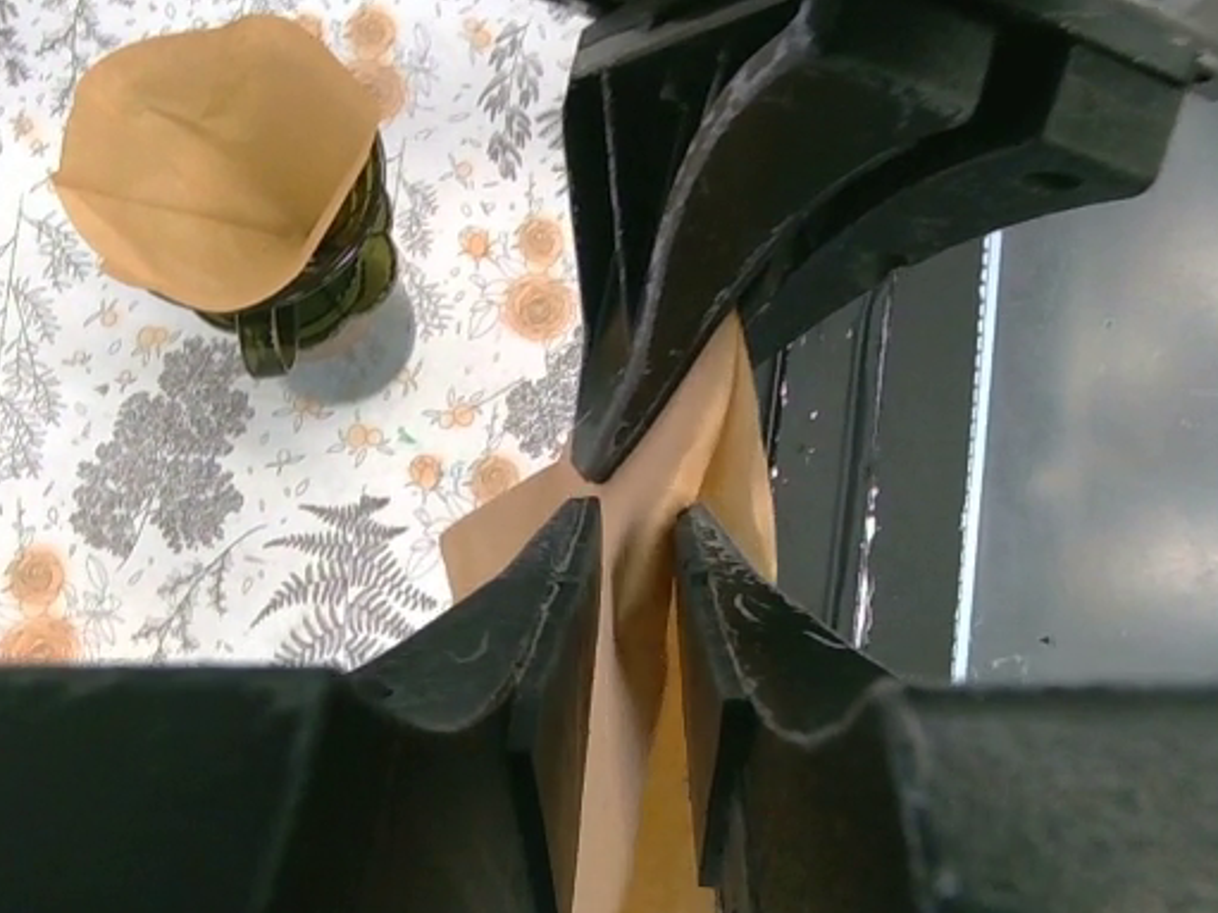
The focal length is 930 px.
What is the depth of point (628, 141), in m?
0.160
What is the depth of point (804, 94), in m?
0.100
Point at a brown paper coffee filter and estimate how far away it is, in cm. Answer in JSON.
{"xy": [218, 146], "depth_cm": 36.5}
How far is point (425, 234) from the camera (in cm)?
55.6
